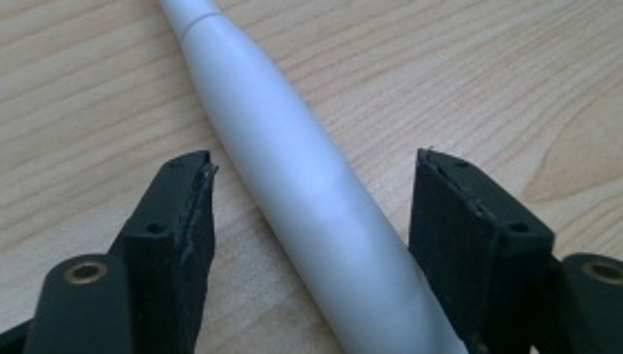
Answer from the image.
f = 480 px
- Find a handle and give the pixel. If something is missing from the image, reply "n/a".
- <281, 151>
